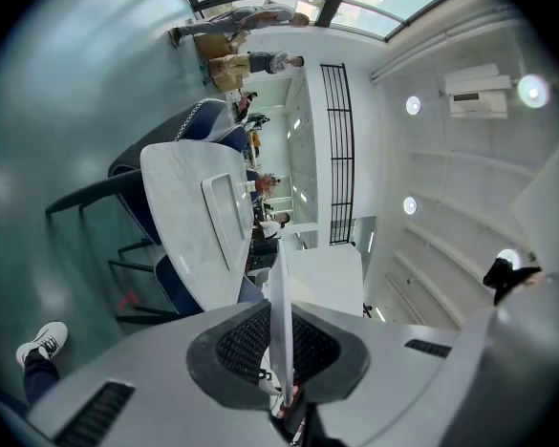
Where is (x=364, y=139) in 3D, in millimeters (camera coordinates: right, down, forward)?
(2522, -2479, 3624)

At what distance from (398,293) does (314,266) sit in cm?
398.8

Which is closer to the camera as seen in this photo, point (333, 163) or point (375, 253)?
point (333, 163)

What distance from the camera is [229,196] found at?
0.655 meters

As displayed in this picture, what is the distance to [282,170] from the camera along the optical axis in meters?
6.389

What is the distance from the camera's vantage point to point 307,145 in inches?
167.91

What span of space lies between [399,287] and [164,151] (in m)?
7.011

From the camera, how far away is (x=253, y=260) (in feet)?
12.115

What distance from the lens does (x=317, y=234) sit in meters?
4.760

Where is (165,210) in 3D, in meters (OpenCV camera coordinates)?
(-0.231, -0.028, 0.248)

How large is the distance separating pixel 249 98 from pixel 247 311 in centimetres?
665.7

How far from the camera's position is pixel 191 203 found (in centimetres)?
35.2

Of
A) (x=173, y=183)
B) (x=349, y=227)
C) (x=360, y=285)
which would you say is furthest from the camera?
(x=349, y=227)

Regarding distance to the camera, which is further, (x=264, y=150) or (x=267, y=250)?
(x=264, y=150)

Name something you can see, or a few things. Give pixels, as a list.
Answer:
- plate (280,298)

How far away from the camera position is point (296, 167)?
5.598 meters

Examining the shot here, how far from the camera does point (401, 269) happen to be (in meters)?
4.456

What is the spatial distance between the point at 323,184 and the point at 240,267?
403.9 centimetres
